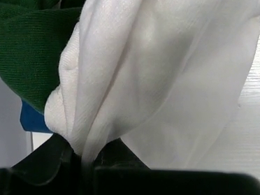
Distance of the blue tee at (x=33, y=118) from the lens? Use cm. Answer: about 38.8 centimetres
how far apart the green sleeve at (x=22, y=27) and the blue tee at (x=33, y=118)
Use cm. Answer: about 29.2 centimetres
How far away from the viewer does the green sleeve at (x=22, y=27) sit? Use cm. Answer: about 11.9 centimetres
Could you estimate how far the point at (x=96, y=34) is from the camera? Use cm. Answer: about 8.9 centimetres
